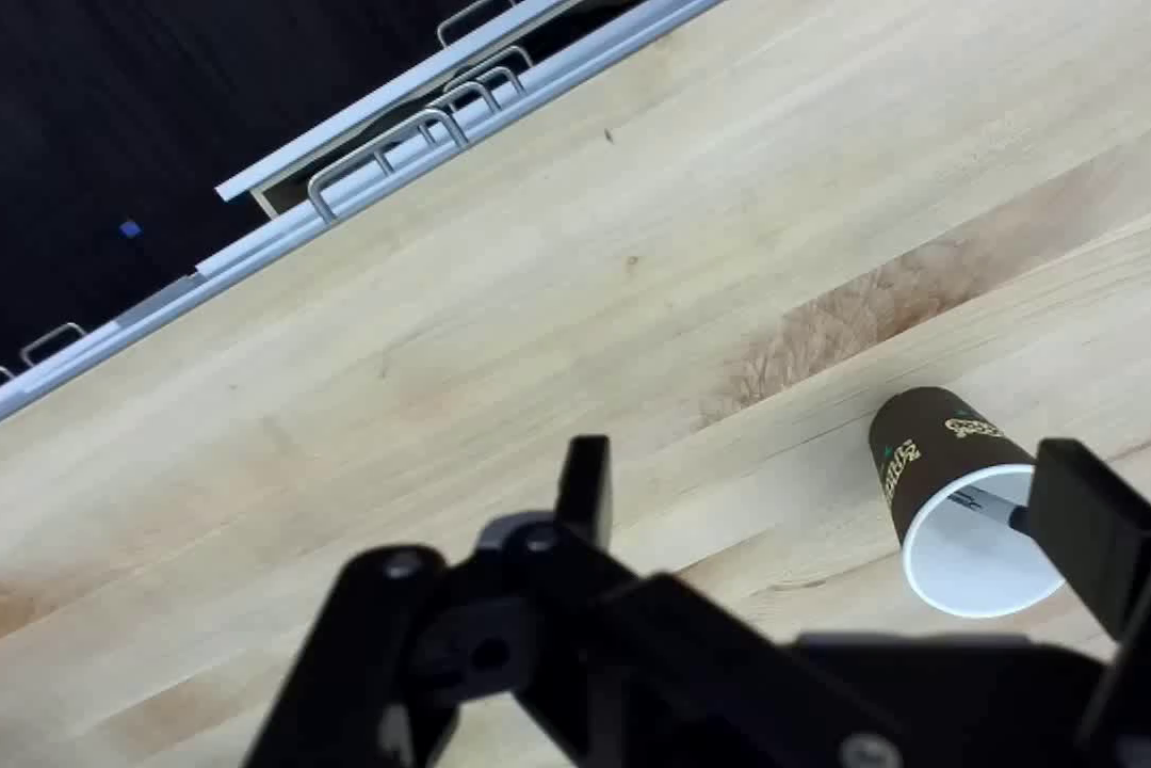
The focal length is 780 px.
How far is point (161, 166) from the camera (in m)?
1.188
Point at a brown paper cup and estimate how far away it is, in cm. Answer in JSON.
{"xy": [929, 454], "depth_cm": 38.2}
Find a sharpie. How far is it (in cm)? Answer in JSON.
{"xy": [991, 507], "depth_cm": 39.2}
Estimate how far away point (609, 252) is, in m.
0.403
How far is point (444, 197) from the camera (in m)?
0.386
